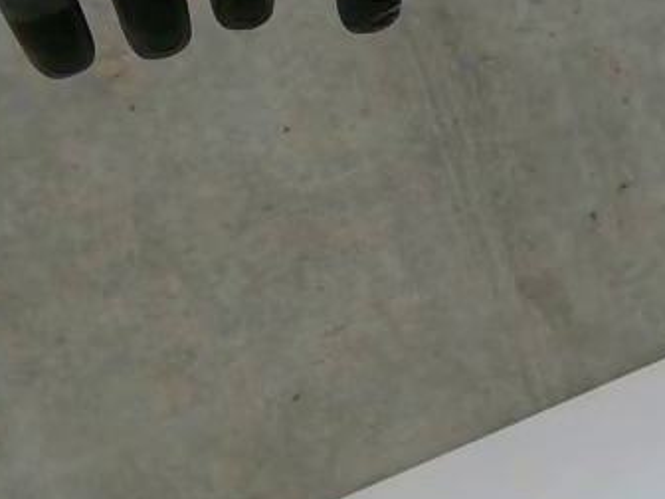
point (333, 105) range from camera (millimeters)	662
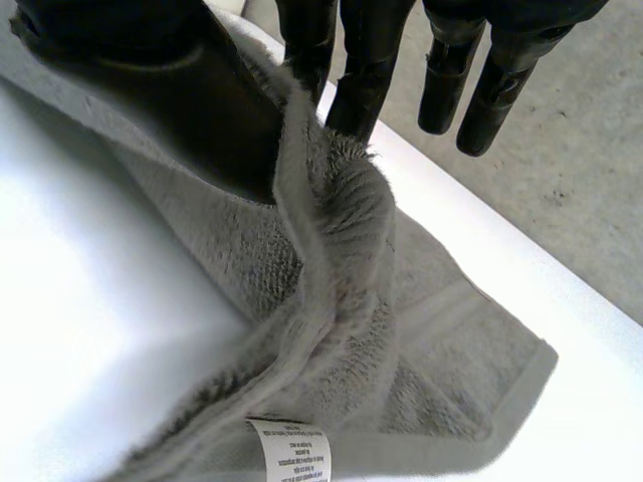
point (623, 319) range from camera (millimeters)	533
